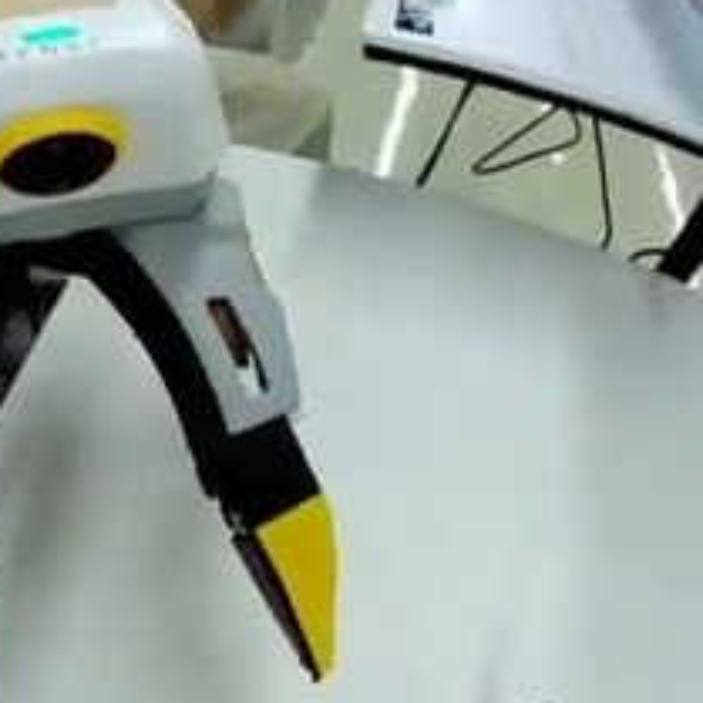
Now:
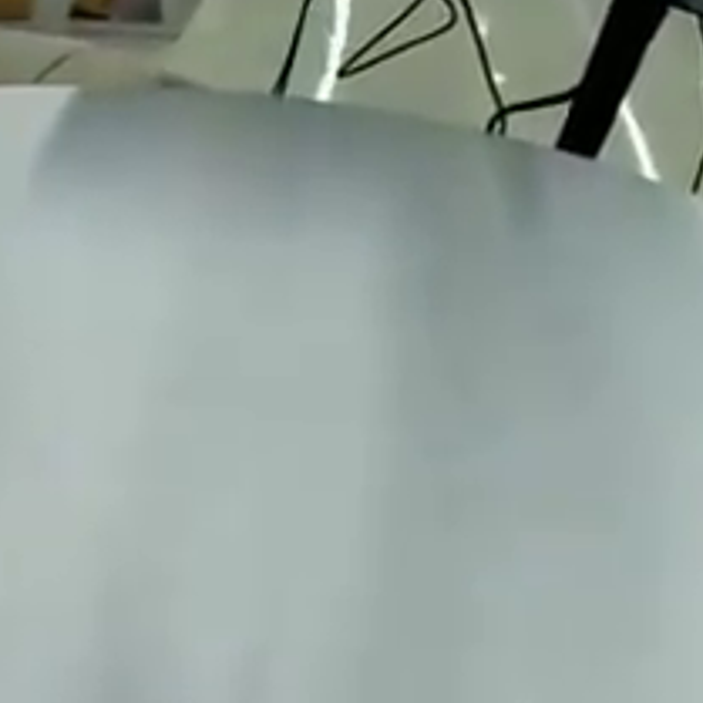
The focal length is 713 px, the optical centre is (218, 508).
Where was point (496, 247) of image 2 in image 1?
[635, 365]
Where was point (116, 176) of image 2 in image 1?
[358, 261]
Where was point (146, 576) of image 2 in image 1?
[415, 582]
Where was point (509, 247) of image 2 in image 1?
[644, 366]
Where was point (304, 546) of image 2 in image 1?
[519, 572]
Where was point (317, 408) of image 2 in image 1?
[524, 474]
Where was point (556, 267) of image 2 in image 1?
[675, 386]
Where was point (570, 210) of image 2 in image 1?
[684, 343]
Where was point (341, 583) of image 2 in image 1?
[543, 600]
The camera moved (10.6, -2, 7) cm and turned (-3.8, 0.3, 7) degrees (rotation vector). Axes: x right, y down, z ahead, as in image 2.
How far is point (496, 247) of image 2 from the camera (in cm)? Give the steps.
Same point in image 1: (635, 365)
Lens distortion: too large to triangulate
Depth by eye ≈ 28.8 cm
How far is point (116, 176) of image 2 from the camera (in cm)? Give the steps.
Same point in image 1: (358, 261)
Lens distortion: too large to triangulate
Depth by eye ≈ 30.3 cm
